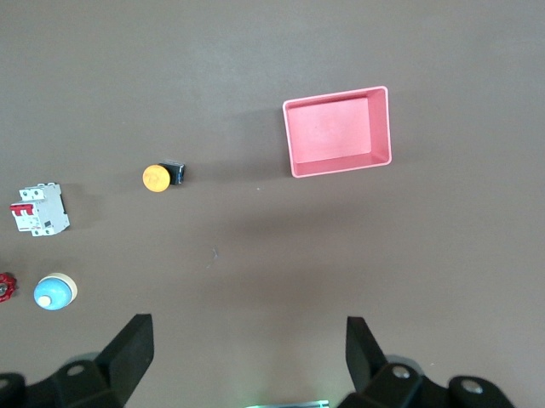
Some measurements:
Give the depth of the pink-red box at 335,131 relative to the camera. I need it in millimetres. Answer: Depth: 527 mm.
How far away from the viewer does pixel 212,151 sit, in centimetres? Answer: Its depth is about 53.5 cm.
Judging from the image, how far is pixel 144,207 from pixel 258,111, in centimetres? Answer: Looks like 25.2 cm.
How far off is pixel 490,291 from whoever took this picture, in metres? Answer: 0.614 m or so.
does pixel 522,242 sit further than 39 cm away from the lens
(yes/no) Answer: Yes.
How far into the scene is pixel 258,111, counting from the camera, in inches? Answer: Roughly 20.4 in from the viewpoint.
